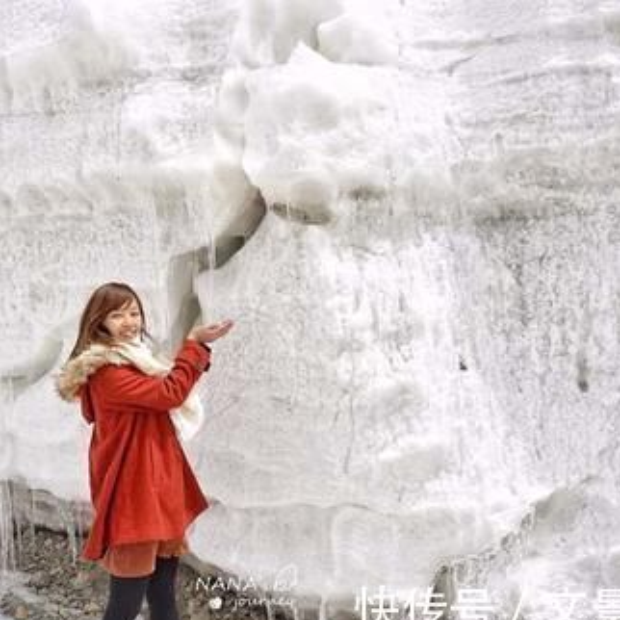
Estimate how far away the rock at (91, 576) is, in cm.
299.2
